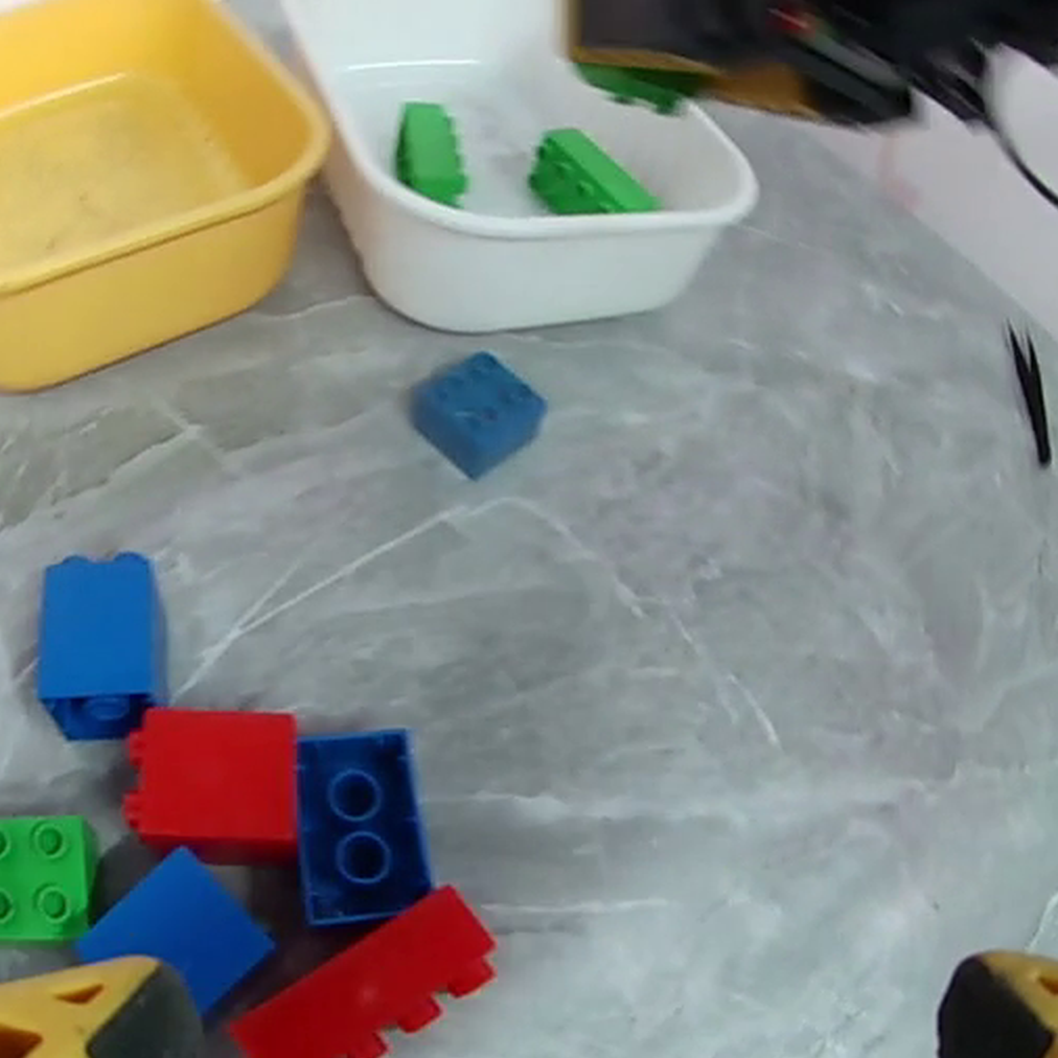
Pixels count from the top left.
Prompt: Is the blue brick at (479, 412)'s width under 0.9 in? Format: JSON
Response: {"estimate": false}

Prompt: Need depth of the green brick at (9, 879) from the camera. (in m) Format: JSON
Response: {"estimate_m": 0.173}

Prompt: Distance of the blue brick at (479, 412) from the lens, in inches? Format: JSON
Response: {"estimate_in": 11.1}

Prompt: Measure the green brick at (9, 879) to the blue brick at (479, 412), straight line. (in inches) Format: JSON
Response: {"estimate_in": 7.9}

